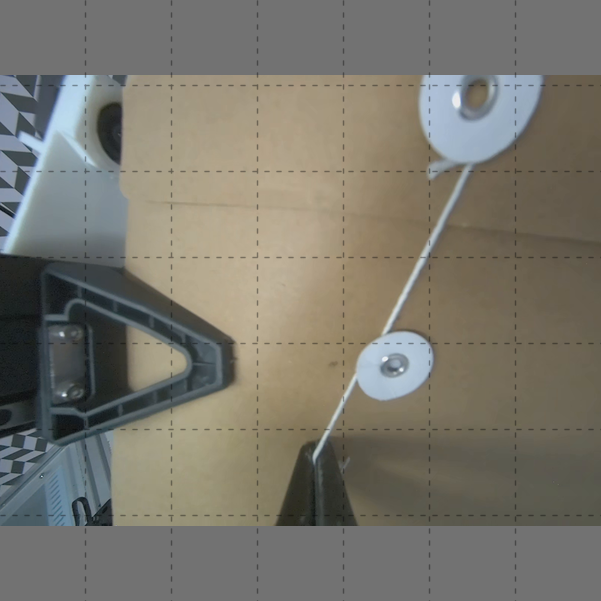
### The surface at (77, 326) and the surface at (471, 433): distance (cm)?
14.5 cm

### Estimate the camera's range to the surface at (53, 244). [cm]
10.4 cm

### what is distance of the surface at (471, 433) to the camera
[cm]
8.1 cm

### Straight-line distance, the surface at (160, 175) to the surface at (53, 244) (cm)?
6.3 cm

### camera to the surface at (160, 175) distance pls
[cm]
8.2 cm

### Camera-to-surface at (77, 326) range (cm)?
9.4 cm

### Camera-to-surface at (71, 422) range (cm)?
9.3 cm

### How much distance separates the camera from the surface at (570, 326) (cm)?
6.9 cm

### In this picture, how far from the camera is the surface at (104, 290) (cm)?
8.4 cm

